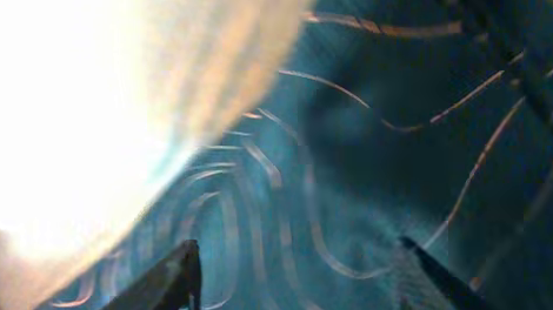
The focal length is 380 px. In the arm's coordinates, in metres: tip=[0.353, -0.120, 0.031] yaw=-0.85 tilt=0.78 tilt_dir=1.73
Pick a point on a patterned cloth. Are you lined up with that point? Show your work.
Patterned cloth: at (392, 155)
Where the gripper would land, going straight down: (377, 229)
Gap right in the image ≈ 0.005 m
Gap up in the image ≈ 0.025 m
Image right, in the arm's axes = (cos(yaw), sin(yaw)) = (cos(-0.85), sin(-0.85)) = (0.660, -0.751)
Image up, in the arm's axes = (-sin(yaw), cos(yaw)) = (0.751, 0.660)
Move = gap right * image right + gap up * image up = 0.005 * (0.660, -0.751) + 0.025 * (0.751, 0.660) = (0.022, 0.013) m
Target = tip + move = (0.353, -0.120) + (0.022, 0.013) = (0.375, -0.107) m
Length of the move = sqrt(0.022^2 + 0.013^2) = 0.026 m
Lined up (within 0.02 m)? 0.026 >= 0.02, so no
